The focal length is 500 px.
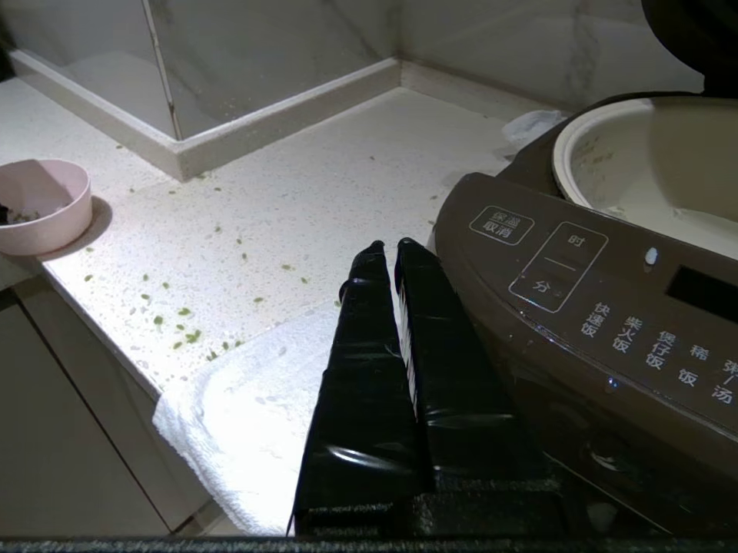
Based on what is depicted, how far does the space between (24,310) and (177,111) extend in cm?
27.6

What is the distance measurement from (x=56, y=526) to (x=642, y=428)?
85.6 centimetres

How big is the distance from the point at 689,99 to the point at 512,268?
0.884 feet

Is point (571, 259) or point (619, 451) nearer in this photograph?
point (619, 451)

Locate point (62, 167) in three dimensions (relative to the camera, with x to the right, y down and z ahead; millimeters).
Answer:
(-323, -115, 516)

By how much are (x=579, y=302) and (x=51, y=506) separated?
31.78 inches

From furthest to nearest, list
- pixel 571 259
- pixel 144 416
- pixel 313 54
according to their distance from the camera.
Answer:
pixel 144 416
pixel 313 54
pixel 571 259

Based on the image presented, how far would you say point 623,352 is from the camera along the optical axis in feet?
0.521

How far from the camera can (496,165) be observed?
61.6 centimetres

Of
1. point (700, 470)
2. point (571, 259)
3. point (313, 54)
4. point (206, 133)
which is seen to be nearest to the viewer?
point (700, 470)

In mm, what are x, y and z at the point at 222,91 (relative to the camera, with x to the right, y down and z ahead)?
(-170, -216, 573)

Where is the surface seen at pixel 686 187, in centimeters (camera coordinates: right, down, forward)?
(25.2, -7.0, 39.3)

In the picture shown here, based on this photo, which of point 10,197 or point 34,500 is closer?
point 10,197

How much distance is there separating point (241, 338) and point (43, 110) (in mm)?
556

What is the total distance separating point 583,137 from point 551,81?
385 millimetres

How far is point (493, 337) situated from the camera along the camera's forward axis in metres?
0.179

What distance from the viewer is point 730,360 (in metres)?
0.153

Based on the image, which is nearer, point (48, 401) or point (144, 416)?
point (48, 401)

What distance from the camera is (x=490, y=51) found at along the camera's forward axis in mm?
692

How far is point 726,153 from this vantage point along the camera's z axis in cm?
36.7

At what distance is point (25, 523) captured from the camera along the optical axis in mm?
674

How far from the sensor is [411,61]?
777 mm

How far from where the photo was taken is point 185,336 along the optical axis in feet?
1.323
